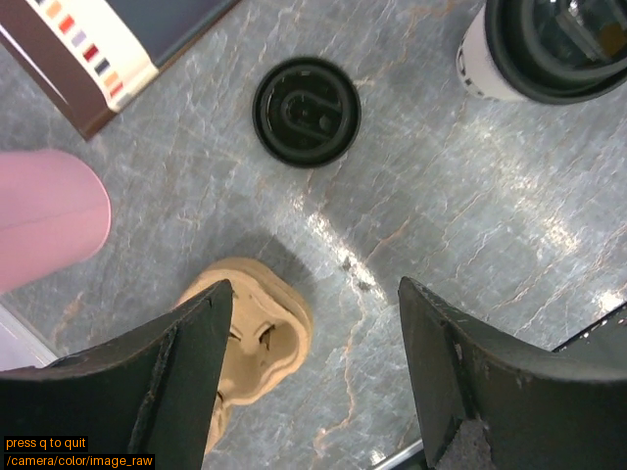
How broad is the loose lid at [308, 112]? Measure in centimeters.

About 8.7 centimetres

